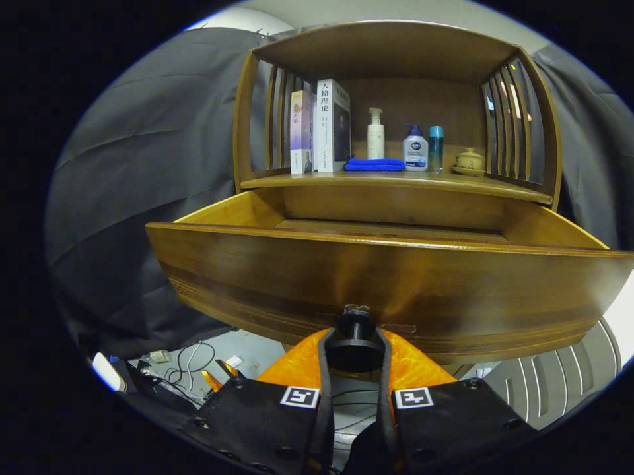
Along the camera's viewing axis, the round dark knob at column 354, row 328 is 120mm out.
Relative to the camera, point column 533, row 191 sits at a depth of 197mm.
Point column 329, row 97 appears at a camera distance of 374mm.
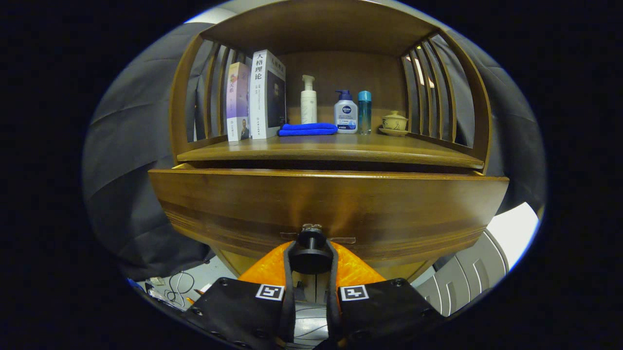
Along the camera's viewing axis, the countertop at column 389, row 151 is 165mm out.
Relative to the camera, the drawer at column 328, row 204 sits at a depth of 131mm.
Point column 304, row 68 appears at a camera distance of 397mm.
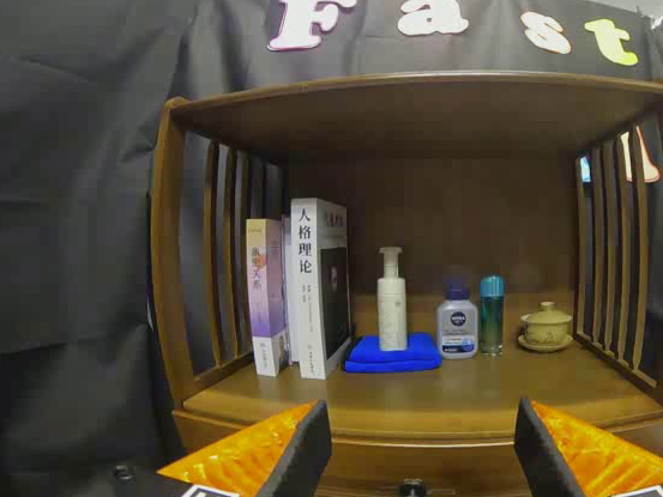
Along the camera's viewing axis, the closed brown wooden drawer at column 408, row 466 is 308mm out.
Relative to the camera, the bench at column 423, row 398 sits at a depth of 408mm.
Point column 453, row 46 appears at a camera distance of 1028mm.
